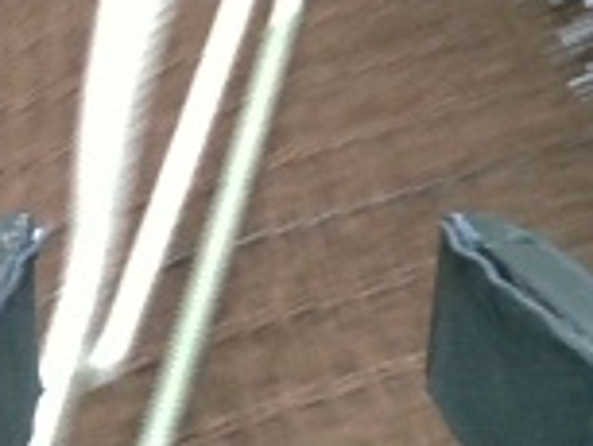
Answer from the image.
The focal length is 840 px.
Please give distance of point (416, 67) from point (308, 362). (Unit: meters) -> 0.114 m
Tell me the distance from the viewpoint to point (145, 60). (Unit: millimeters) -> 294 mm
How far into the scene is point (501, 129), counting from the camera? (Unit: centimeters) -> 29.0 cm
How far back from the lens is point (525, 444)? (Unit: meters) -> 0.087 m
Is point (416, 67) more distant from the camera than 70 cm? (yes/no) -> no
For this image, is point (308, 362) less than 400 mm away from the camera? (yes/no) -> yes
